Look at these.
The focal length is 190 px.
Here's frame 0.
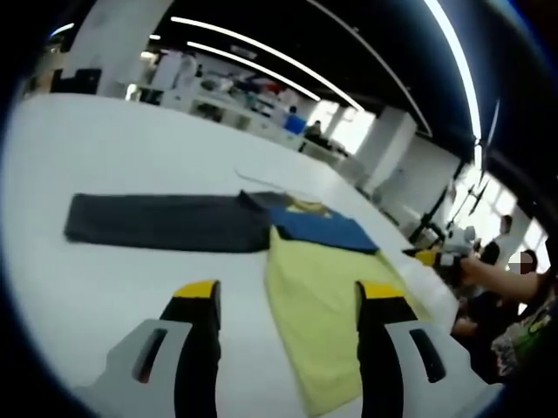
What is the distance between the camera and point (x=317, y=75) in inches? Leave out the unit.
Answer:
168.7
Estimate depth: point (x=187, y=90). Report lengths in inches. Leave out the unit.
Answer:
63.4
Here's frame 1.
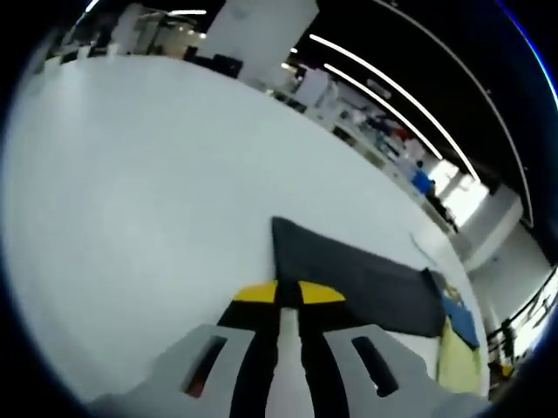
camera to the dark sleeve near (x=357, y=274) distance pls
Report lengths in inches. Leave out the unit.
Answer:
7.3
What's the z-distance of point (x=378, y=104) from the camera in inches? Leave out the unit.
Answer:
201.8
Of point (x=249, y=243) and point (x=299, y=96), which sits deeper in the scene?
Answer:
point (x=299, y=96)
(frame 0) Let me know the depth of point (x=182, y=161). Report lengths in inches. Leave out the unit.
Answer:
14.5
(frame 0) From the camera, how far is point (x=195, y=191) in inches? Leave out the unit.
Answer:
12.0
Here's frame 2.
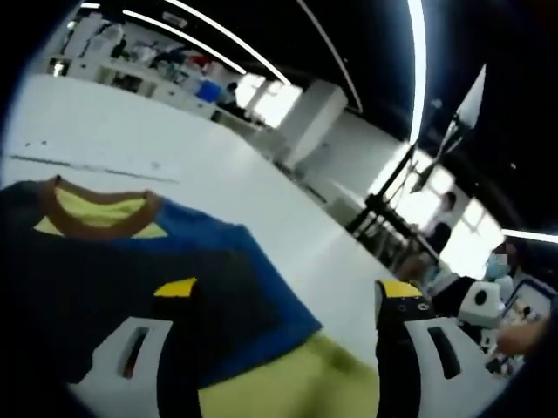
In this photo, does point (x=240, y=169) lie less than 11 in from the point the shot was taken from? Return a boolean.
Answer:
false
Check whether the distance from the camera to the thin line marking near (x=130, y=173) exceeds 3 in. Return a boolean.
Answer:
true
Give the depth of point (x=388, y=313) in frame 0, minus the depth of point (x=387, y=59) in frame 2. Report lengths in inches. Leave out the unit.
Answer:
-74.6
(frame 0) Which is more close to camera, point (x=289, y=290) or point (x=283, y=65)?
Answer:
point (x=289, y=290)
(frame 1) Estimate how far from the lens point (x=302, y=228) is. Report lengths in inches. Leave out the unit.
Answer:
7.8
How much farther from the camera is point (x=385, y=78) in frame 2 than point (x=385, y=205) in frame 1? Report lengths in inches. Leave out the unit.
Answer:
78.3
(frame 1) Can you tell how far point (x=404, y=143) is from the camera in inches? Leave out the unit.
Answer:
208.7
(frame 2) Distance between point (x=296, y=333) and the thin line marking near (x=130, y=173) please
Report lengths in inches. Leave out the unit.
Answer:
9.6
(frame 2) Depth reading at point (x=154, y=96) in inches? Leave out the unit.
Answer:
50.0
